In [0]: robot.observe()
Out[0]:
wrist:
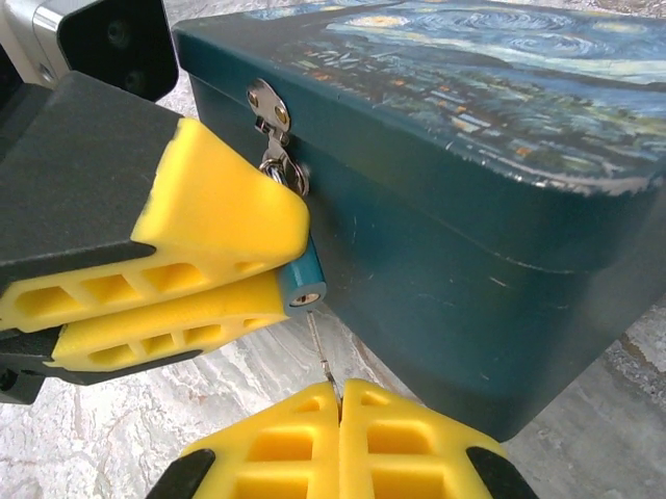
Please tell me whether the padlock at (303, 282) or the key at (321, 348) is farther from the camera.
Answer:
the key
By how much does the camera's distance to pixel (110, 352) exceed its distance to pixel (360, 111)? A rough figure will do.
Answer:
3 centimetres
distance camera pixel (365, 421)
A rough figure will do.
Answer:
7 centimetres
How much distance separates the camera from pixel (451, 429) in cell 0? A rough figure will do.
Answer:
7 centimetres
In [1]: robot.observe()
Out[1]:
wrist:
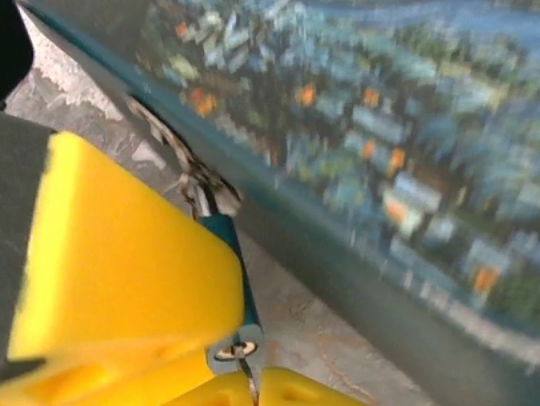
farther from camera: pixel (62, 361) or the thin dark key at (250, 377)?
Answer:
the thin dark key at (250, 377)
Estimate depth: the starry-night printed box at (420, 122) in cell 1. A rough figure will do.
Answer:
8 centimetres
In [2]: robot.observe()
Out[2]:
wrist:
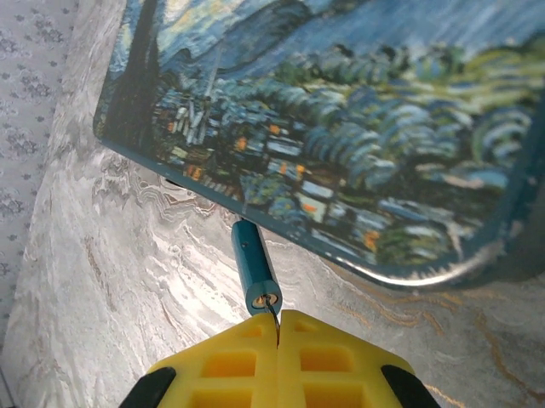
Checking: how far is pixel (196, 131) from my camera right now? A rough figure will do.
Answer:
9 centimetres
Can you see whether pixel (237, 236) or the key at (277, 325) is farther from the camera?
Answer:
pixel (237, 236)
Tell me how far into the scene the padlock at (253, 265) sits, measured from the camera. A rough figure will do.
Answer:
10 centimetres
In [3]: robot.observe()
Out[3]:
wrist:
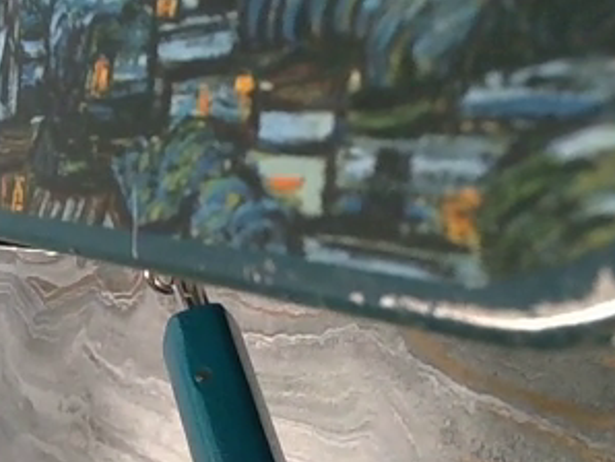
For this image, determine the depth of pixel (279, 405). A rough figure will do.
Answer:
16 centimetres
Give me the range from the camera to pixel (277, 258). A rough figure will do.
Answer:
6 centimetres
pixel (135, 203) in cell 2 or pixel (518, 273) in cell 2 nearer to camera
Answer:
pixel (518, 273) in cell 2
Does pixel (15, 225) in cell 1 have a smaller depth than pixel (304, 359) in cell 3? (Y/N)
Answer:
Y
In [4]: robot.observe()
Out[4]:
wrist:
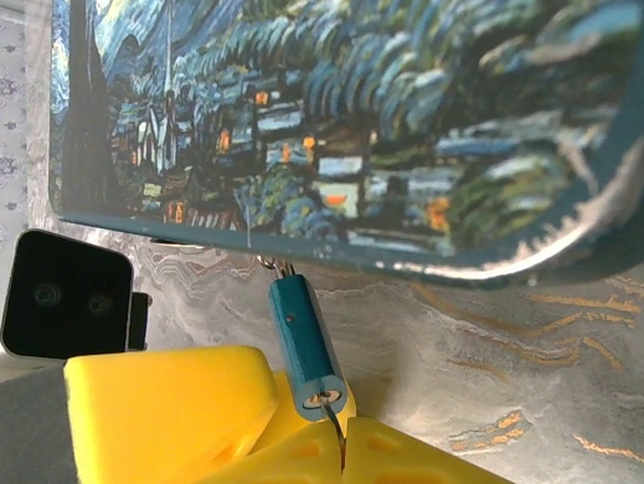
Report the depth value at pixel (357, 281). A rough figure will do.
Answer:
15 centimetres
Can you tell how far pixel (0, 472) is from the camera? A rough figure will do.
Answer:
10 centimetres
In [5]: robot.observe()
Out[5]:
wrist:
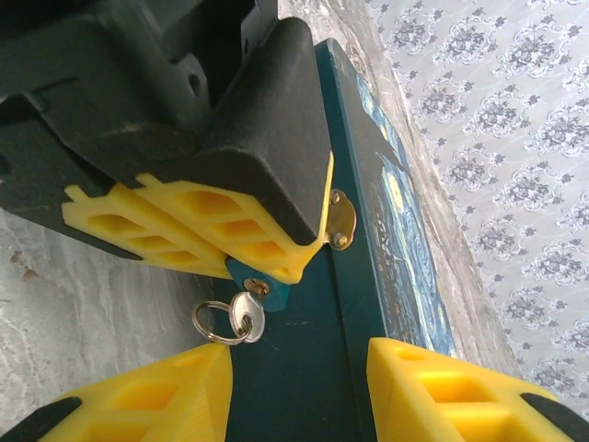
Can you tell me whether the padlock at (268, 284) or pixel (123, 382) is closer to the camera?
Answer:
pixel (123, 382)
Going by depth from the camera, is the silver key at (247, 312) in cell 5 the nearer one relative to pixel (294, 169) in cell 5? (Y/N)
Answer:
N
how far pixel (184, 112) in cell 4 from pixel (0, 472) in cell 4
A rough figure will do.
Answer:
8 centimetres
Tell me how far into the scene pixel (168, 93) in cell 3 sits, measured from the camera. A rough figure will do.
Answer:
7 centimetres
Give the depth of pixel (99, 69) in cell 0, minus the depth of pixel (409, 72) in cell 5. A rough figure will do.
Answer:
-44 centimetres
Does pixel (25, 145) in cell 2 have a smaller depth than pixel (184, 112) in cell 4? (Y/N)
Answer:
N
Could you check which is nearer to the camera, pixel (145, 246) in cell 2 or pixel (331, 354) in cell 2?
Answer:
pixel (331, 354) in cell 2
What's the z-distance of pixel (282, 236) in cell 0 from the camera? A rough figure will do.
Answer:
10 centimetres
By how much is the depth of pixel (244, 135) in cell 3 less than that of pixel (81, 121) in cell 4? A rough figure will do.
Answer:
7 centimetres
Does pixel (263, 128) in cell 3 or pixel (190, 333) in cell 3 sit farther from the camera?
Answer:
pixel (190, 333) in cell 3
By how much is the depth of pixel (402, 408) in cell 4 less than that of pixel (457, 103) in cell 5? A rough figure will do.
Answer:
40 centimetres
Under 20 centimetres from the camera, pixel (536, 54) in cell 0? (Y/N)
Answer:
Y
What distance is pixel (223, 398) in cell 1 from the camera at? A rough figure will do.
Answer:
8 centimetres
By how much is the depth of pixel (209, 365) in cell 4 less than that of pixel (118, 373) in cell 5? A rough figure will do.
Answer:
5 centimetres
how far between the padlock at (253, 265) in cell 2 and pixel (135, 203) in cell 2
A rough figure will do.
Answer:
22 centimetres
